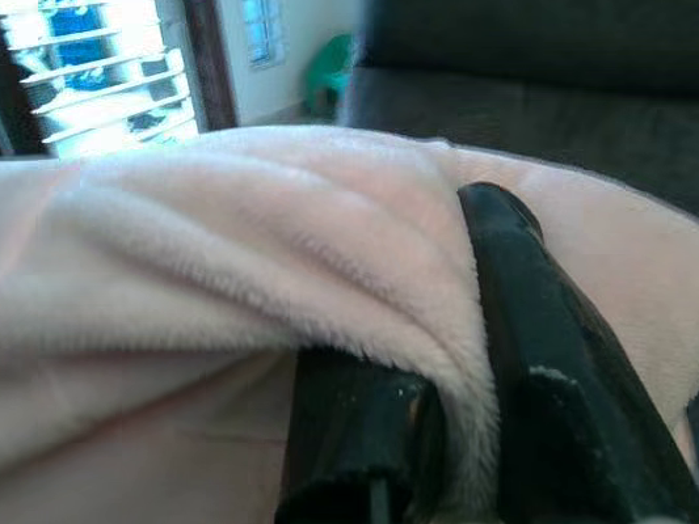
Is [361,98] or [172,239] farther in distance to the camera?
[361,98]

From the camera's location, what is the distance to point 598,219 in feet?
0.296

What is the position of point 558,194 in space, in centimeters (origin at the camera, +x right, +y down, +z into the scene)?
(3.9, -1.3, 9.6)

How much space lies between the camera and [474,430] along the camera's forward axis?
0.190 feet

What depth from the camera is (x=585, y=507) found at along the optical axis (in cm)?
6.2

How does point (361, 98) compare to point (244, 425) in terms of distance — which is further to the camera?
point (361, 98)

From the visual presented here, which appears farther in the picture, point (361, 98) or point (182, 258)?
point (361, 98)

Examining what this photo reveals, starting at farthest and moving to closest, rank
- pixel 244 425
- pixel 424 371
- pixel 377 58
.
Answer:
pixel 377 58 > pixel 244 425 > pixel 424 371

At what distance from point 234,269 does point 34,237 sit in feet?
0.115

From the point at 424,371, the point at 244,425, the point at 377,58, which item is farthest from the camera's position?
the point at 377,58

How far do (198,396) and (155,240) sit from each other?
25 millimetres

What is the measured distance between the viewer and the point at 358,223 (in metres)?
0.060

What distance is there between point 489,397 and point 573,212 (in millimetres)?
49

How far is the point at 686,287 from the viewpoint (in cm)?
8.0

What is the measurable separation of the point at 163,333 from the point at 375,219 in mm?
28

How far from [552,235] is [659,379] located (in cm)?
2.8

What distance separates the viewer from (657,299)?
7.9cm

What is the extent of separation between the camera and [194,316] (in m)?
0.061

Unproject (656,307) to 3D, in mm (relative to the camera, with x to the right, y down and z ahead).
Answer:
(47, 7, 79)

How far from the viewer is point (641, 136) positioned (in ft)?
1.962

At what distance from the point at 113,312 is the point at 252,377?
0.063ft

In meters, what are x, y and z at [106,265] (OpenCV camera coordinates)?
(-0.030, 0.000, 0.067)

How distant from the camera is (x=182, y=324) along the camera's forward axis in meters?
0.061
